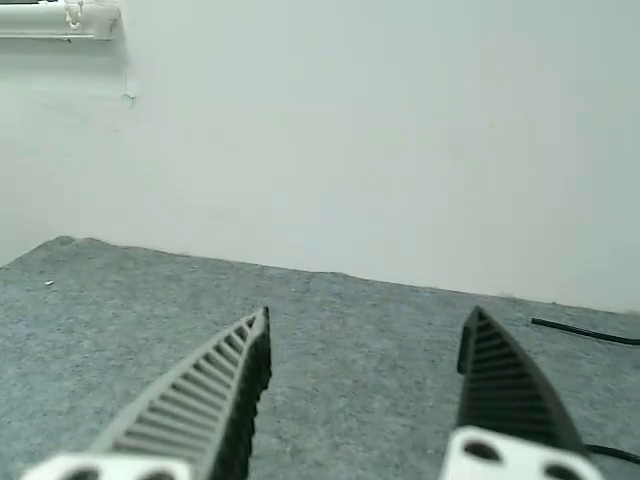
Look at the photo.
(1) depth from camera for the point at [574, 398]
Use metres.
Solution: roughly 0.349 metres
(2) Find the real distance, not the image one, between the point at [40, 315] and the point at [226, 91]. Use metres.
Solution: roughly 0.282 metres
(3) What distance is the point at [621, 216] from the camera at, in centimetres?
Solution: roughly 42.8 centimetres
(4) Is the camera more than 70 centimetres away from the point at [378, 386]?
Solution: no
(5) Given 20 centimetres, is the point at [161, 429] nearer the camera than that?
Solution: yes
